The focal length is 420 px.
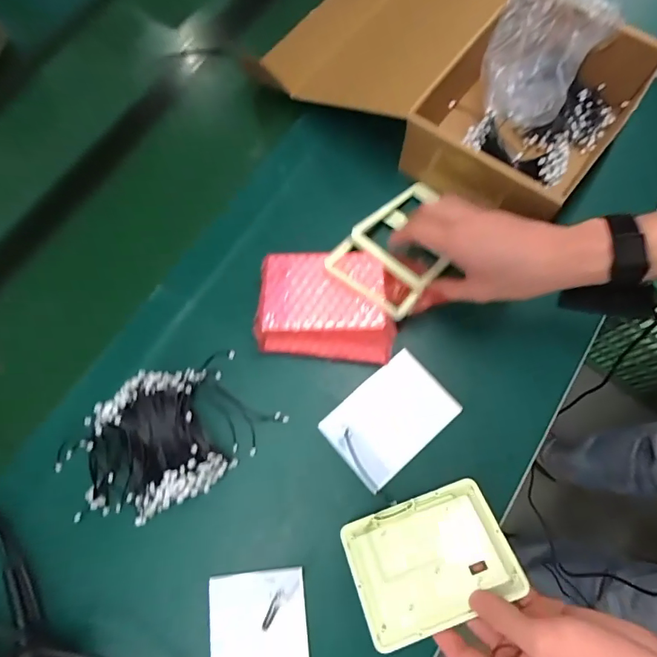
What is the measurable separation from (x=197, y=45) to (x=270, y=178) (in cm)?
27.6

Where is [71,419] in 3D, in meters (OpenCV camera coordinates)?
(-0.269, 0.095, 0.443)

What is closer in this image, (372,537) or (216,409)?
(372,537)

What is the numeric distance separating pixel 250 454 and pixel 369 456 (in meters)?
0.12

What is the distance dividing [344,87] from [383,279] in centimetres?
32.0

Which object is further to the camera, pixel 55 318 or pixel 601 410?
pixel 601 410

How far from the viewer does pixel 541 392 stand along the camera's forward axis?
1.484 feet

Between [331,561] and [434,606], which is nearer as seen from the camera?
[434,606]

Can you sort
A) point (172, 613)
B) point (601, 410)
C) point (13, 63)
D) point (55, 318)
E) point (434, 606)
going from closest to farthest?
1. point (434, 606)
2. point (172, 613)
3. point (55, 318)
4. point (13, 63)
5. point (601, 410)

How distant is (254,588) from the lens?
39.6 centimetres

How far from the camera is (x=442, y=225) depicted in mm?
404

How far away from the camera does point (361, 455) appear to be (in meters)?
0.43

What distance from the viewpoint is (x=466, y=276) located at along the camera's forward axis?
39.7 cm

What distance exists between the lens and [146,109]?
572mm

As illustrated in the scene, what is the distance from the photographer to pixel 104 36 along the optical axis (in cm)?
63.8

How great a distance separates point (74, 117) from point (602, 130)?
0.75 m

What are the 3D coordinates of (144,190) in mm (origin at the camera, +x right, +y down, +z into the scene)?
(-245, -184, 564)

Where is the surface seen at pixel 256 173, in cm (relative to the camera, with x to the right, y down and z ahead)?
(-9.6, -20.7, 56.5)

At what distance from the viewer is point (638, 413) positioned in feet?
3.74

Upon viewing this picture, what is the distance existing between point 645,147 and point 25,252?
31.39 inches

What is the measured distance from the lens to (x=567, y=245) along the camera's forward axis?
0.36 m

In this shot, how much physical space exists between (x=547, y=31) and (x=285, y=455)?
0.57 meters

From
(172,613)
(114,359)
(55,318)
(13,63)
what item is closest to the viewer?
(172,613)
